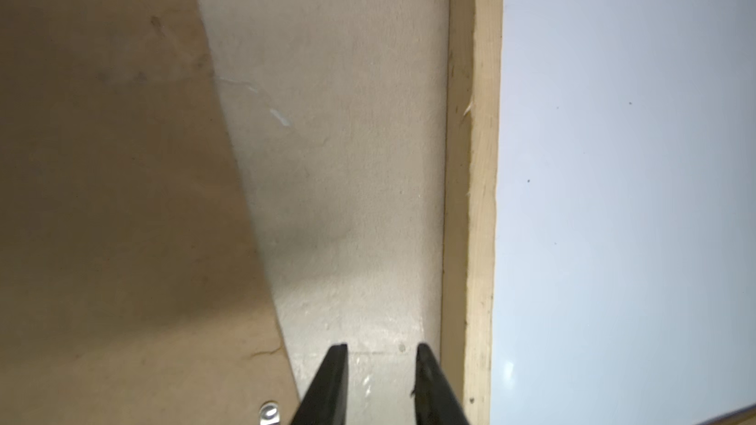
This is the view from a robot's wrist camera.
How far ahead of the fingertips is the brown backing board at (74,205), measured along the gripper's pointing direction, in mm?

32 mm

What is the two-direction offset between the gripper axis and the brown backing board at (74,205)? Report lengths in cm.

Left by 10.3 cm; up by 3.4 cm

